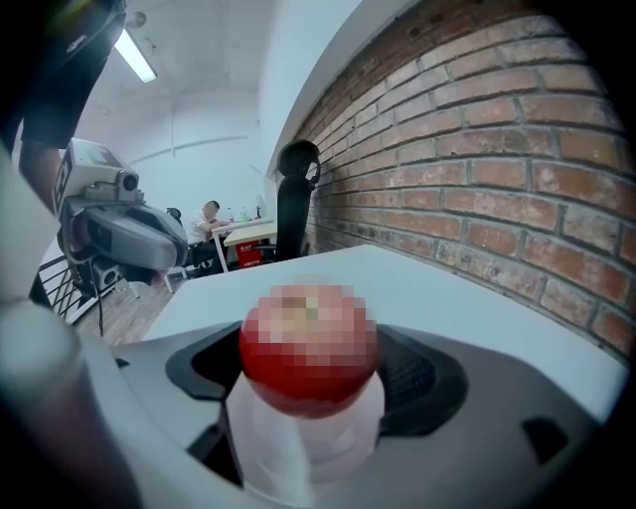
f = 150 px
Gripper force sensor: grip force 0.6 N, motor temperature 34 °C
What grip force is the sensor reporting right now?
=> The reported grip force is 0.6 N.
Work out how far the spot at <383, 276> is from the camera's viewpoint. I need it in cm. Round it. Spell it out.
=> Thirty-one centimetres.
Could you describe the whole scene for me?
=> A round red fruit, partly pixelated, sits at the gripper in the foreground, with a white tabletop beyond it. A brick wall curves along the right, and a grey mechanical device and part of a person in dark clothing are on the left. Farther back, someone in a light top sits at a desk near a black chair in a white-walled room.
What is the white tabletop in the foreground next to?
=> It is next to a brick wall.
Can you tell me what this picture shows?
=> A wide-angle view from a gripper shows a red apple in front of a white table, with a brick wall to the right and a person sitting in the background.
